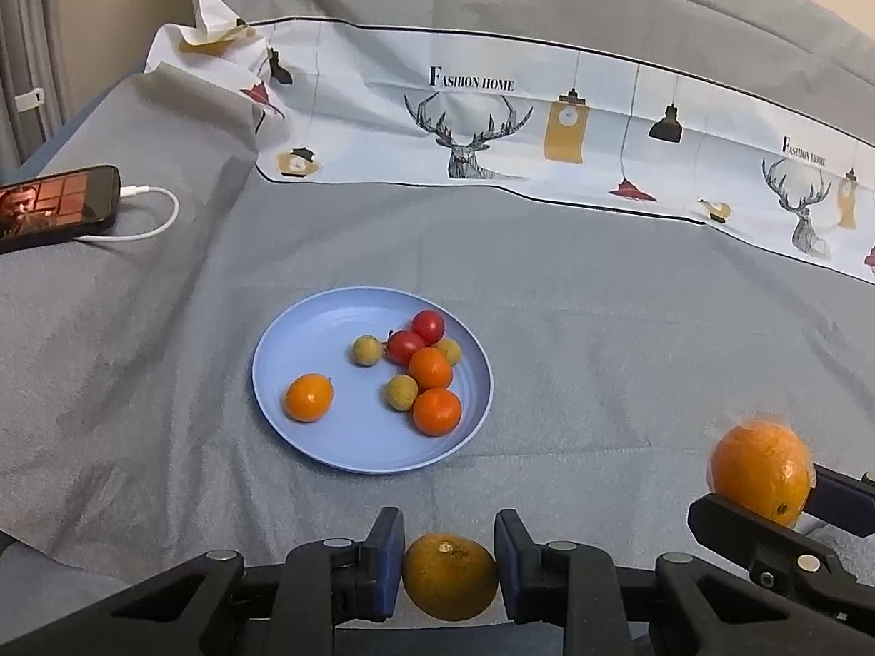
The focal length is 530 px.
camera to the blue plate located at (361, 435) distance pls
In meters, please.
=> ~0.397 m
Measure the width of the blue plate located at (361, 435) from the image. In meters, please.
=> ~0.191 m
What's the depth to the phone located at (48, 210) (meters)?
=> ~0.267 m
Identify whichever of the orange located at (758, 467) and the grey cloth located at (76, 406) lies farther from the camera.
=> the grey cloth
